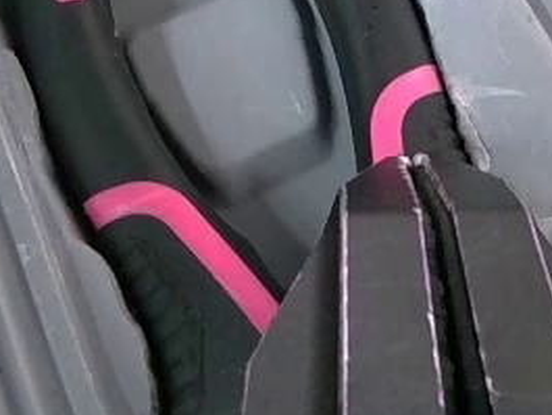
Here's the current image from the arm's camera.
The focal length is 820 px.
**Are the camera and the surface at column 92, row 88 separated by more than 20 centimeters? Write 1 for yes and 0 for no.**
0

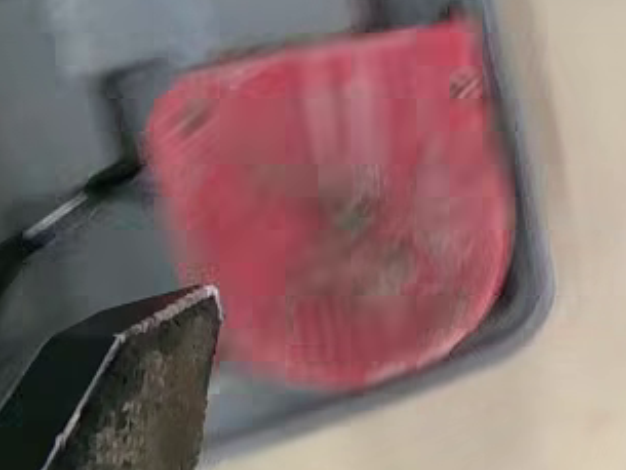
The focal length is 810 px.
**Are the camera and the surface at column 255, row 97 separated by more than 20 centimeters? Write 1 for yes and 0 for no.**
0

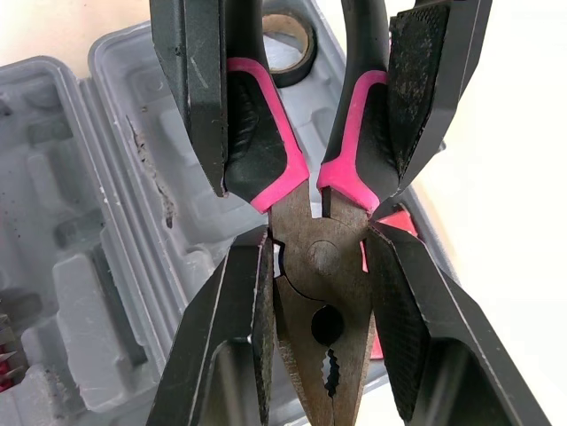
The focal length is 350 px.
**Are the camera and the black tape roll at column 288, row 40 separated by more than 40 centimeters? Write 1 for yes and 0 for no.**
0

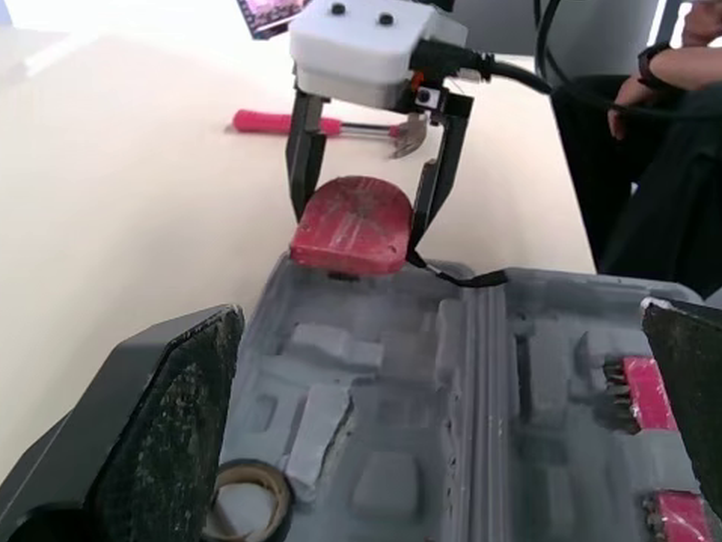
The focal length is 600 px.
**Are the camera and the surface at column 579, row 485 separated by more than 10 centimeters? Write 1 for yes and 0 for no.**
1

